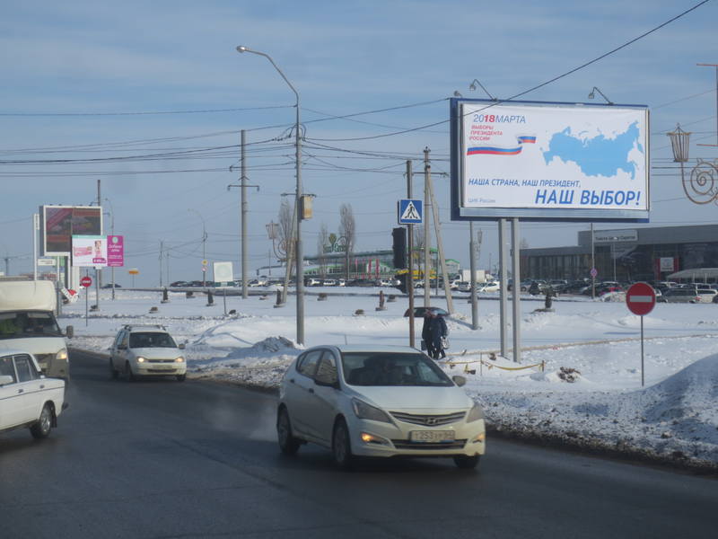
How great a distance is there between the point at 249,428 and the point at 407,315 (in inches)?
1405

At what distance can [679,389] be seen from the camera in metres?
14.7

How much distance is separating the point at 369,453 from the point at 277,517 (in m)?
2.29

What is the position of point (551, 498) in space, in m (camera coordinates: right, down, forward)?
(1.96, 2.33, 9.16)

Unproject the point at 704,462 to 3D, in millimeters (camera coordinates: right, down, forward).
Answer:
(4342, 2416, 11281)

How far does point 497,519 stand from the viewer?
8.08 metres

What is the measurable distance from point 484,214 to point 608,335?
17199mm

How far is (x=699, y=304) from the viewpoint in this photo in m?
60.6

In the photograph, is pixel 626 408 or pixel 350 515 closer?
pixel 350 515

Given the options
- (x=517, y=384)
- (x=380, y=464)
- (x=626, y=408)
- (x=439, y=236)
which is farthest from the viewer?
(x=439, y=236)

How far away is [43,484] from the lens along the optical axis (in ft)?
32.4

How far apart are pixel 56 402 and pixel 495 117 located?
17.9 metres

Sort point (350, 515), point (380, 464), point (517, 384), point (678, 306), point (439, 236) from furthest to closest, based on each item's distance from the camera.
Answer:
point (678, 306) → point (439, 236) → point (517, 384) → point (380, 464) → point (350, 515)

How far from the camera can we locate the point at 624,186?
29.1 meters

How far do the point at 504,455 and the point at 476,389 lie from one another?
8.00 metres

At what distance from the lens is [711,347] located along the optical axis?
3400cm

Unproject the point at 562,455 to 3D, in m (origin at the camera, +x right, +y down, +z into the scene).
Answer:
(2.81, 2.56, 12.44)

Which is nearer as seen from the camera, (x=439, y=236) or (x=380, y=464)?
(x=380, y=464)

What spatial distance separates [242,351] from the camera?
33938 millimetres

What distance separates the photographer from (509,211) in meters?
28.1

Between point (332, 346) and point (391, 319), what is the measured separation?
37.7m

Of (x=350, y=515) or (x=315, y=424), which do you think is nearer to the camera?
(x=350, y=515)

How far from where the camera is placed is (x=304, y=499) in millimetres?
8969
